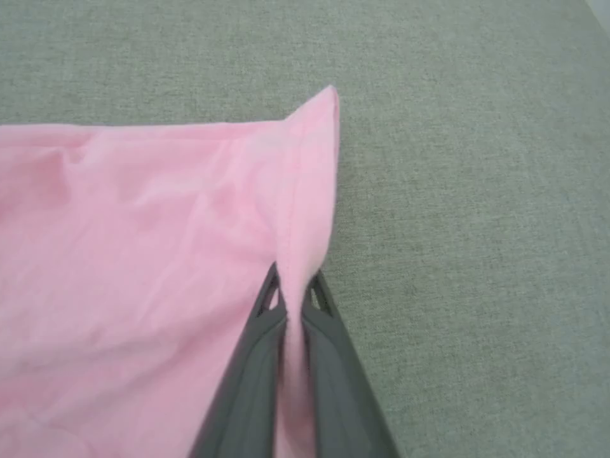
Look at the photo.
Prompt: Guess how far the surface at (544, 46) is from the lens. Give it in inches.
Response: 9.4 in

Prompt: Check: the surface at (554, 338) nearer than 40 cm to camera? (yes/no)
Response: Yes

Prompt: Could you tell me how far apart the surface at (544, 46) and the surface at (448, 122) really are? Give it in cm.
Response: 13.6 cm

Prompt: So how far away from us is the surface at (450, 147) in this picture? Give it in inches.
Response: 7.2 in

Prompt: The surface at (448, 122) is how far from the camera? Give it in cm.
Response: 18.9 cm

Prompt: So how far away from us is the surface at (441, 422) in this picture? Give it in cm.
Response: 14.1 cm

